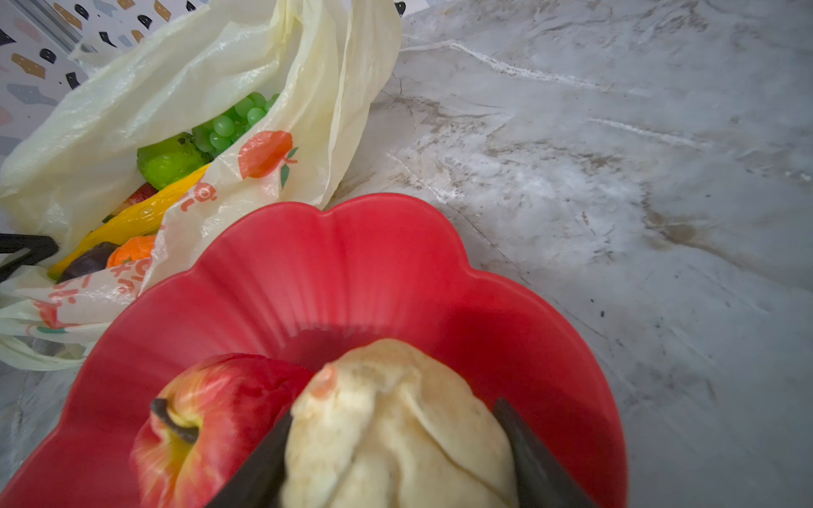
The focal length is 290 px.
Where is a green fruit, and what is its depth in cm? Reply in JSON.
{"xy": [173, 157], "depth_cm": 29.8}
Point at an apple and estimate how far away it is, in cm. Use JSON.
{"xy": [218, 408], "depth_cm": 9.5}
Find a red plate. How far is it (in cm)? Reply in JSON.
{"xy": [309, 282], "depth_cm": 18.0}
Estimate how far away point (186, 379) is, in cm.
10.7
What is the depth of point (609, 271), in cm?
15.0
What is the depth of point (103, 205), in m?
0.289
